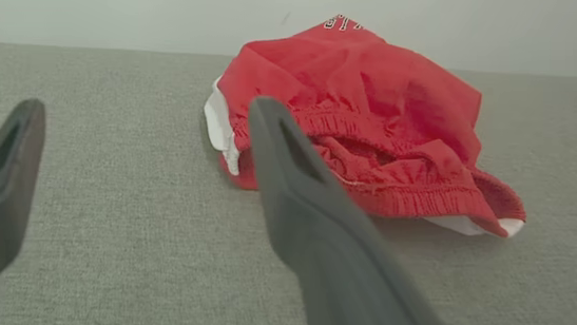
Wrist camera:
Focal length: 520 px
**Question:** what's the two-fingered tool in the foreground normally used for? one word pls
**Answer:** Grasping

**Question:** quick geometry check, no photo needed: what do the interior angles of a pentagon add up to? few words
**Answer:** 540 degrees

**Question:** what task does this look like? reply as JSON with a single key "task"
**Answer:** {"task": "handling clothing"}

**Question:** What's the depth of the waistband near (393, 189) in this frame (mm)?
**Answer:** 300 mm or so.

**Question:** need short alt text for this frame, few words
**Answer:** Crumpled red garment on grey surface

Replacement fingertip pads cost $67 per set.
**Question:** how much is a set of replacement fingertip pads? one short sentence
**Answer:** A set costs $67.

